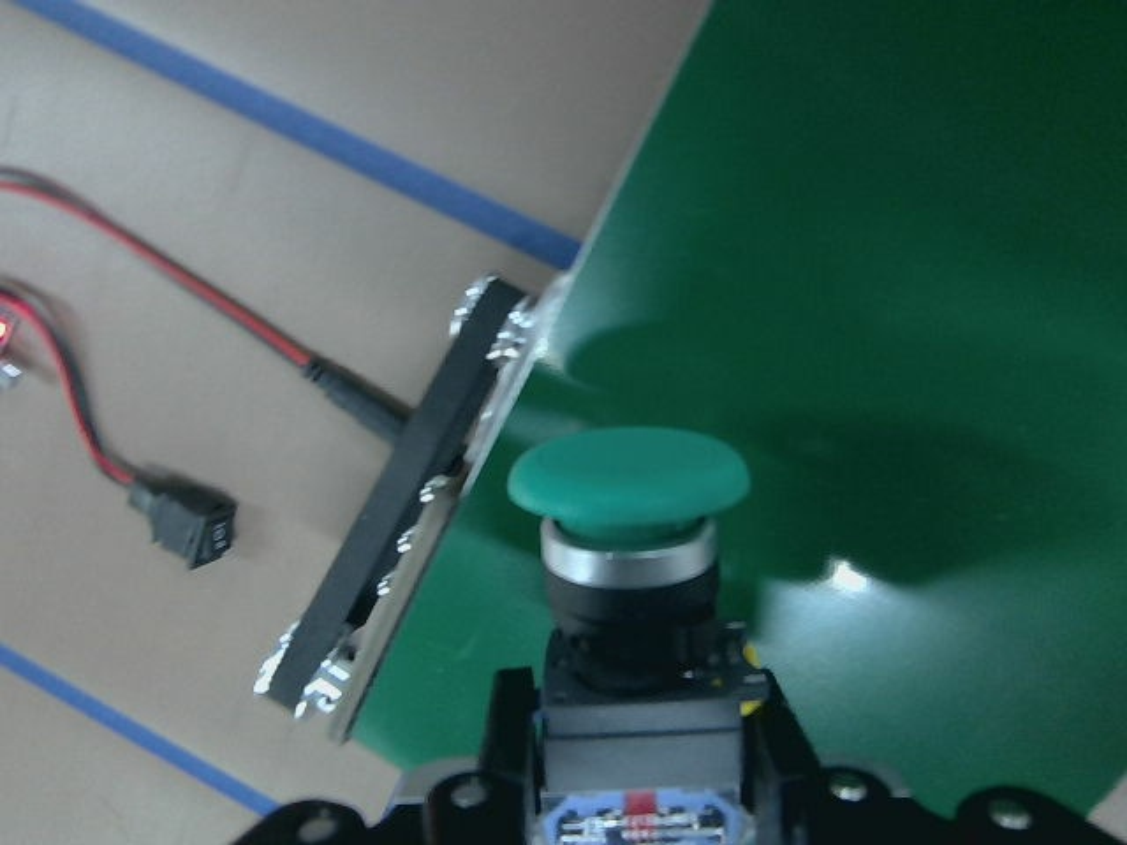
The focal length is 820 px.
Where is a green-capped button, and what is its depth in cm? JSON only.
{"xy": [617, 484], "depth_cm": 13.6}
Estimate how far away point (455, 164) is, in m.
0.24
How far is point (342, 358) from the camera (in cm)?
26.5
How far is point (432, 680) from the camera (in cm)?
20.1
